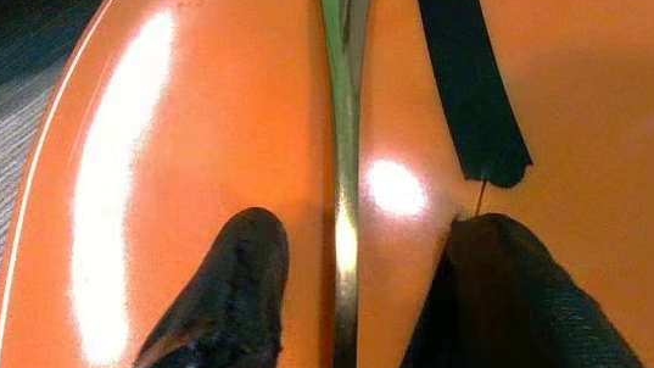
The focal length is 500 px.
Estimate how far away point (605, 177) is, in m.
0.109
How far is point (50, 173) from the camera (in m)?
0.099
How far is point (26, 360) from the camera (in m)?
0.088
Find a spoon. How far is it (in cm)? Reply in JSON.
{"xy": [345, 129], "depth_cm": 10.9}
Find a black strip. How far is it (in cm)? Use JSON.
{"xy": [462, 56], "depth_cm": 11.5}
